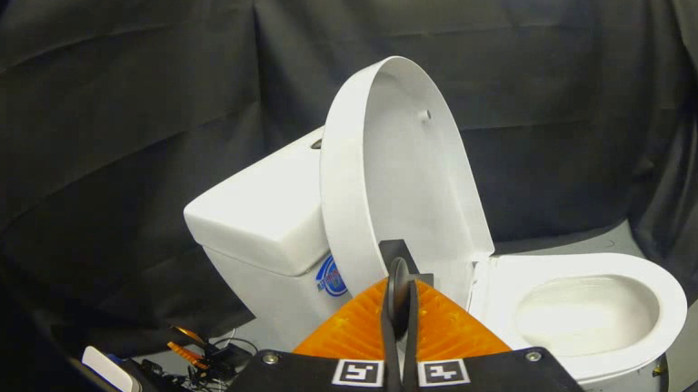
the point at [238, 34] depth (centimeters)	81.9
the point at [617, 134] depth estimate (centimeters)	80.1
3D distance between the point at [617, 134] and the point at [238, 34] (centimeters)	156.2
depth to the point at [494, 95] (centimeters)	89.6
range the point at [494, 95] to the point at [602, 163] (centimeters)	60.7
nearer to lens (the point at [189, 148] / the point at [597, 216])	point at [189, 148]
range to the point at [602, 163] (centimeters)	88.2
distance from camera to the point at [626, 184] (centimeters)	89.1
